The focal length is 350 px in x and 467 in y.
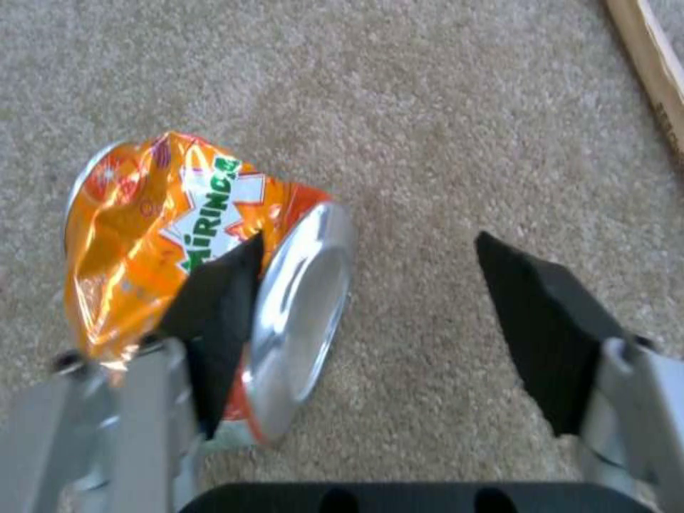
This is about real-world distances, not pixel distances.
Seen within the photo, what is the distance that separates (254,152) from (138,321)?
86mm

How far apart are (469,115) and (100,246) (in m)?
0.173

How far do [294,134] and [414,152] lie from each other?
0.062 meters

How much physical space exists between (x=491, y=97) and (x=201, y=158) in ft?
0.479

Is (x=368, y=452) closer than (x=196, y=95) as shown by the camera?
Yes

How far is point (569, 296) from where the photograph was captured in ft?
0.304

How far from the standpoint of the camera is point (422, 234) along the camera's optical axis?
163 millimetres

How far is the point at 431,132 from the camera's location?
0.177 meters

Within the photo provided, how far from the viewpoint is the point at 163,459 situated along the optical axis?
2.39 inches

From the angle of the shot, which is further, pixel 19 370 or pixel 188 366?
pixel 19 370

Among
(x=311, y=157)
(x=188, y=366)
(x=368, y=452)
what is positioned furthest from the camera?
(x=311, y=157)

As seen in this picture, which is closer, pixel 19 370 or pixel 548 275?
pixel 548 275

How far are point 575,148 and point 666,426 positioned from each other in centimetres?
13.7

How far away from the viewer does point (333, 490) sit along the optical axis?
5.3 cm

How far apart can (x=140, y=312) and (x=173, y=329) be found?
5.0cm

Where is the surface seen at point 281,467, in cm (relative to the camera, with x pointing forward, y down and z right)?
(13.9, 6.4, -2.4)

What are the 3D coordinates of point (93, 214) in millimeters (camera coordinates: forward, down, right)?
(130, -12, -94)

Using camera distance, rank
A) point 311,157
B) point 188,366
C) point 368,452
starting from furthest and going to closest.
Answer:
point 311,157, point 368,452, point 188,366

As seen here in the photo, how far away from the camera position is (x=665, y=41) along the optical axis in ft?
0.572

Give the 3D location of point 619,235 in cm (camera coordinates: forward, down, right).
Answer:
(15.8, -0.7, 12.9)

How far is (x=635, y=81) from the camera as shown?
180 millimetres

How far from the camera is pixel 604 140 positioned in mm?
171

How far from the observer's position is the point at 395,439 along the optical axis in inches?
5.48
